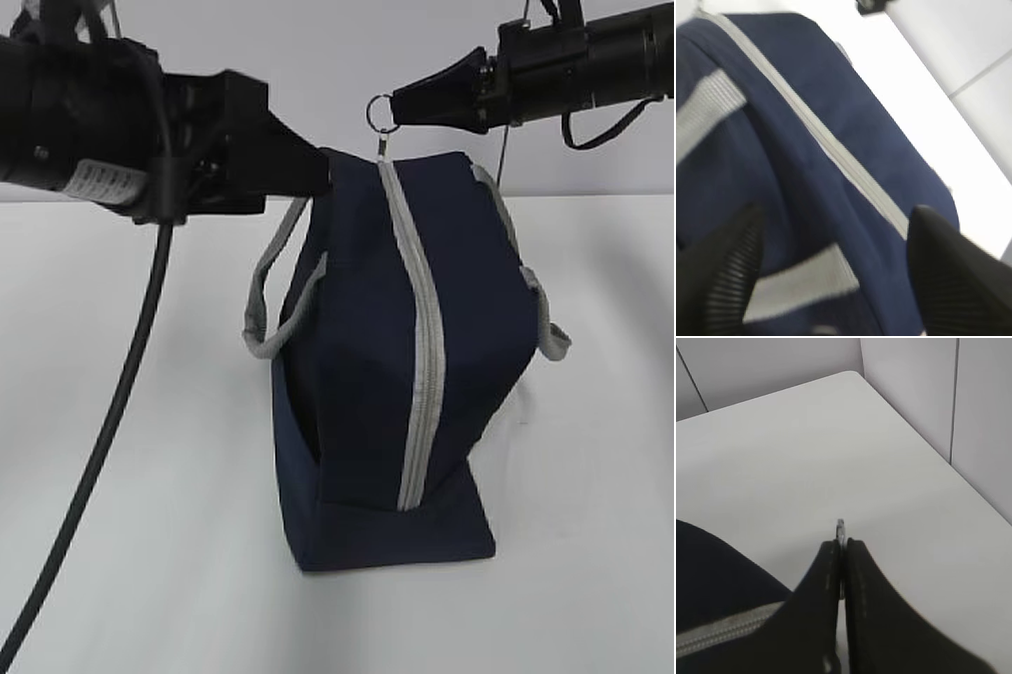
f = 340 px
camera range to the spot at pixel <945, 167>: 55.2 centimetres
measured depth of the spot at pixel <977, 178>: 58.6 centimetres
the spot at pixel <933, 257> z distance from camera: 10.0 centimetres
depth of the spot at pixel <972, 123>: 69.1 centimetres
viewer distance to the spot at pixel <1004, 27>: 57.6 centimetres
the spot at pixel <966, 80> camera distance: 65.9 centimetres
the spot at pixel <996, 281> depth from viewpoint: 7.5 centimetres
